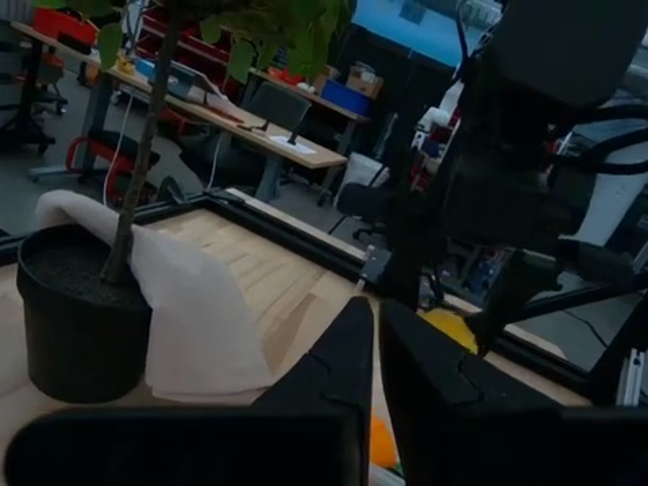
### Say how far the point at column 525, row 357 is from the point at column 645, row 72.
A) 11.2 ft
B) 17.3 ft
B)

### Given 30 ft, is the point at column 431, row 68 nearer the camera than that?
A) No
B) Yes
B)

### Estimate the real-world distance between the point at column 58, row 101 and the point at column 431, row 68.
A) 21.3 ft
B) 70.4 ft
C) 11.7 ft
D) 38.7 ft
C)

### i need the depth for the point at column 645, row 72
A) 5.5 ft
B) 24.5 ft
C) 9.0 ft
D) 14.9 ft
D)

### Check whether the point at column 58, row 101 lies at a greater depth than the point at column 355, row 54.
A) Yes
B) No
B)

